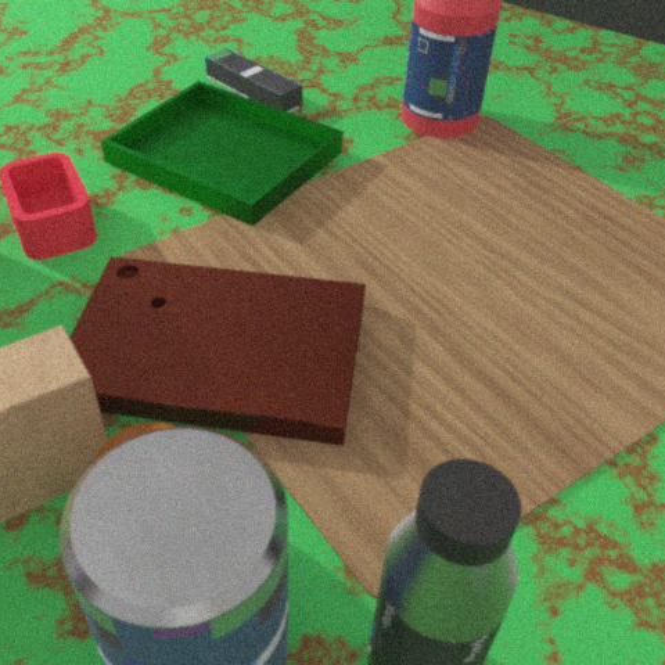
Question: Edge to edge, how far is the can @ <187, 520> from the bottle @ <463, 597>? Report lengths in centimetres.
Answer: 3.3 cm

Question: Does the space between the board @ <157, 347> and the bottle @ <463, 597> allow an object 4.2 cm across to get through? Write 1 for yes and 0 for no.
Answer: 1

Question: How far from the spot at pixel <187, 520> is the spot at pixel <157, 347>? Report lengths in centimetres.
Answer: 19.4 cm

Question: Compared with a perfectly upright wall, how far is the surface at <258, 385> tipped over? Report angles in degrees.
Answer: 90 degrees

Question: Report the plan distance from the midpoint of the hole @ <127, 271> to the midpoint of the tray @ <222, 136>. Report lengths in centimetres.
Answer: 16.1 cm

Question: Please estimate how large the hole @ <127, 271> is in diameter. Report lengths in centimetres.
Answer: 1.3 cm

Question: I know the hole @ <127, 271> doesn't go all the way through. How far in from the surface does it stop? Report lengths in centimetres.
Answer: 0.4 cm

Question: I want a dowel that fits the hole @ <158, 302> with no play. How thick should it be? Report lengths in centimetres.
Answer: 0.9 cm

